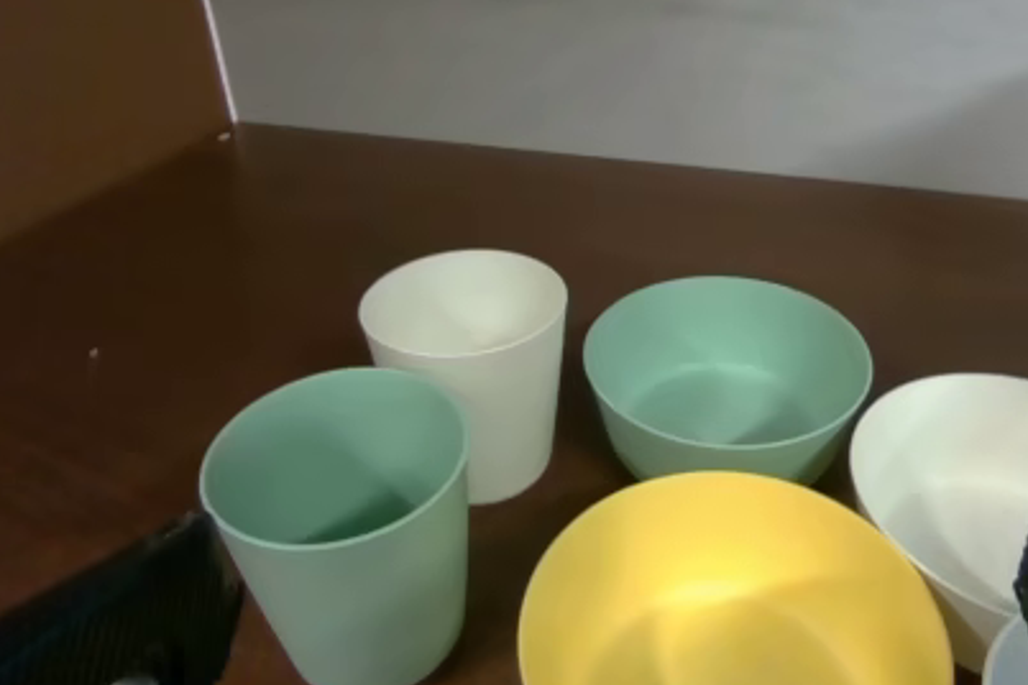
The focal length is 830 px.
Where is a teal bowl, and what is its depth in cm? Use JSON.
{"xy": [727, 361], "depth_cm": 40.9}
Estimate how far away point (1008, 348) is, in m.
0.430
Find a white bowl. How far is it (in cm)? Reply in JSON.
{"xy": [978, 446], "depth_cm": 34.1}
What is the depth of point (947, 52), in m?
0.559
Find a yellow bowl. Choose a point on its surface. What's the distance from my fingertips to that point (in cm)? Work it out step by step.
Where the fingertips would meet: pixel (629, 554), depth ≈ 9.5 cm
Yellow bowl: pixel (722, 604), depth ≈ 28.7 cm
Forward = object depth − fingertip depth = 28.7 − 9.5 = 19.2 cm
Right of the fingertips ≈ 3.0 cm
Down from the fingertips ≈ 8.5 cm
Total distance = √(forward² + right² + down²) = √(19.2² + 3.0² + 8.5²) = 21.2 cm
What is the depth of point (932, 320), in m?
0.452
